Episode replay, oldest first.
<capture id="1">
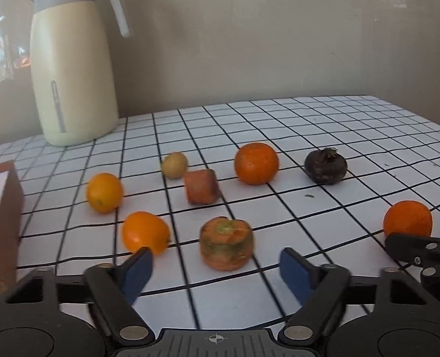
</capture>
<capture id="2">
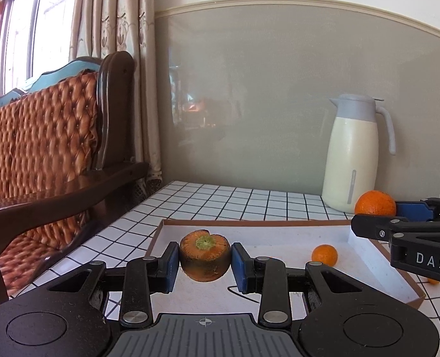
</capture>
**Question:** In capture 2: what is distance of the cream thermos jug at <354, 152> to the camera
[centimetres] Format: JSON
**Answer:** {"answer_cm": 47.3}

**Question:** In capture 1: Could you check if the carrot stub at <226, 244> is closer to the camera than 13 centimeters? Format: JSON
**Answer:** {"answer": false}

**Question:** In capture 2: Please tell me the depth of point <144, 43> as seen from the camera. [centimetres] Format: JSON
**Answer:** {"answer_cm": 62.0}

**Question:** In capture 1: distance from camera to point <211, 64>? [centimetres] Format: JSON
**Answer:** {"answer_cm": 52.5}

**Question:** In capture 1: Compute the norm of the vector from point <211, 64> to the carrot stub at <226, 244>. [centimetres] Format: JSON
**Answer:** {"answer_cm": 44.7}

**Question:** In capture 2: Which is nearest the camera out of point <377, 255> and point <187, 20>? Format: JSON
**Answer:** {"answer": "point <377, 255>"}

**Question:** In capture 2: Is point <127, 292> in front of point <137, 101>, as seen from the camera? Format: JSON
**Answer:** {"answer": true}

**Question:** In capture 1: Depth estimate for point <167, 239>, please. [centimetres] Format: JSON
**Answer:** {"answer_cm": 18.5}

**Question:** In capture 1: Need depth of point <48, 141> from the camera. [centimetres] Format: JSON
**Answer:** {"answer_cm": 38.9}

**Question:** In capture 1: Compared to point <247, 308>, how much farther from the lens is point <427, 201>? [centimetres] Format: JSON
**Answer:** {"answer_cm": 7.6}

